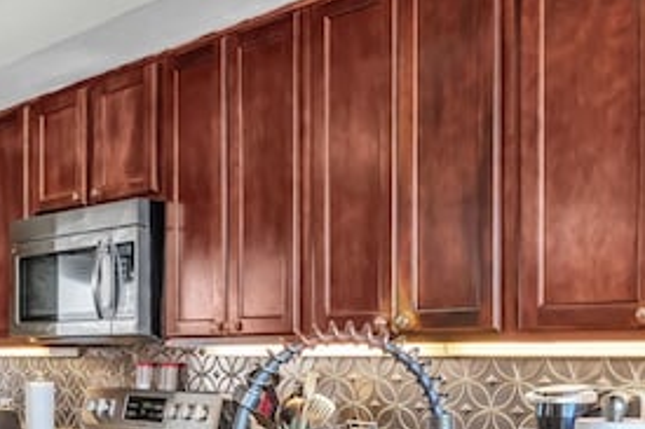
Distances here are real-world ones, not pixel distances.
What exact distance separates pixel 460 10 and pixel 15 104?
1.98 metres

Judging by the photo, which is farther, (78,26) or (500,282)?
(78,26)

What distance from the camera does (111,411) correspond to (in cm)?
333

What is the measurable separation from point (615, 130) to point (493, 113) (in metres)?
0.29

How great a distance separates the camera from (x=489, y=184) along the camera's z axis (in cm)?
235

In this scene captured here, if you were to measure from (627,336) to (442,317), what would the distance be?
1.41 feet

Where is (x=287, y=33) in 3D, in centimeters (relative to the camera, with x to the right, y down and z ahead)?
(-10, -50, 285)

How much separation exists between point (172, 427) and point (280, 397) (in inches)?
15.4

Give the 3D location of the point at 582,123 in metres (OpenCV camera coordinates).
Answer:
(0.54, -0.19, 2.22)

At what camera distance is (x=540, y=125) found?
7.46ft

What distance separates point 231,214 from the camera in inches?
117

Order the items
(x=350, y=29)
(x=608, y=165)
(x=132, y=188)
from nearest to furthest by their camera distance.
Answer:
(x=608, y=165)
(x=350, y=29)
(x=132, y=188)

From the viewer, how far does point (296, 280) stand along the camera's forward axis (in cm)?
277

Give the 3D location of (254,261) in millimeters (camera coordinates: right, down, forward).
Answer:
(-198, 136, 2892)

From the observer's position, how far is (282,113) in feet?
9.34

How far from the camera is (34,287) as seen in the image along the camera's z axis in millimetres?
3574

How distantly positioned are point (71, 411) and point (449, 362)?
1.86 m

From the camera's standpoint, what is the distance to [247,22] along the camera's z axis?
295 cm

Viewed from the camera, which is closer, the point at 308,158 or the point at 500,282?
the point at 500,282

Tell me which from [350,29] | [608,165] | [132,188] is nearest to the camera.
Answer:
[608,165]

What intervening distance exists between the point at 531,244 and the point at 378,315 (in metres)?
0.46

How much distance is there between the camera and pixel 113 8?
287cm

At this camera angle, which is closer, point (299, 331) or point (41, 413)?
point (299, 331)
